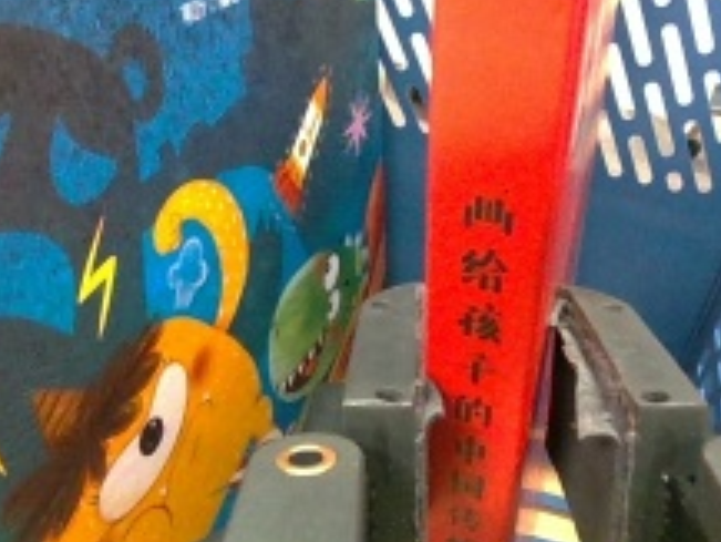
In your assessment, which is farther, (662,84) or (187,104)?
(662,84)

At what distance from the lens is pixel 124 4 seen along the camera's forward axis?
0.432ft

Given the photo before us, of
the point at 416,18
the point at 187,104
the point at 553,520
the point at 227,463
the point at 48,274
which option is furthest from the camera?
the point at 553,520

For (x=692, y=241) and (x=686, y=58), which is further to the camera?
(x=692, y=241)

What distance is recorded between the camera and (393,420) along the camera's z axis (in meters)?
0.07

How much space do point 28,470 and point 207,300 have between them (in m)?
0.06

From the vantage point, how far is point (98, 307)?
0.14 metres

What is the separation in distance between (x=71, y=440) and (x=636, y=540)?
10.3 cm

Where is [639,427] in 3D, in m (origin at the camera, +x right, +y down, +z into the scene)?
(0.030, 0.017, 0.074)

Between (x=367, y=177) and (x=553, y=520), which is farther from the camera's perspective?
(x=553, y=520)

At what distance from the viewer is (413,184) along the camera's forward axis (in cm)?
28.4

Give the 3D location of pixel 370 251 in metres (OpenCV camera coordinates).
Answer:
(0.004, -0.007, 0.274)

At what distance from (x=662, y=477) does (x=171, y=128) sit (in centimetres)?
11.5

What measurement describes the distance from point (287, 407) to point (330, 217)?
62 millimetres

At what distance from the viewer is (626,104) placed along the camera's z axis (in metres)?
0.24

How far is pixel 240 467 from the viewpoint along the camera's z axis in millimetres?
204

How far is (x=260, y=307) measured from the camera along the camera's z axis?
0.653 ft

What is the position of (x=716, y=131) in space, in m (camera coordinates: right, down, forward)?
(0.119, -0.047, 0.233)

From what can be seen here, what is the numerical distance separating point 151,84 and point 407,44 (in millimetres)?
136

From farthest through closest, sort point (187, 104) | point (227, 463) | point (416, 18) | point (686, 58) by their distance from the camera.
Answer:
1. point (416, 18)
2. point (686, 58)
3. point (227, 463)
4. point (187, 104)

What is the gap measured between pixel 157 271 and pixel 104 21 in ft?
0.16

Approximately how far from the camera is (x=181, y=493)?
0.578 feet

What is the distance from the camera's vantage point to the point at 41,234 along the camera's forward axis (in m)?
0.12
